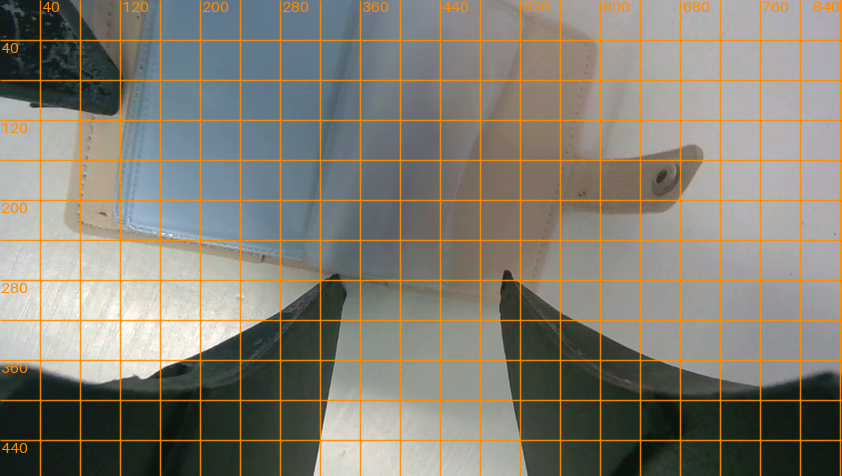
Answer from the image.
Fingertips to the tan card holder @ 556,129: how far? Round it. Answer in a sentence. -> I estimate 3 inches.
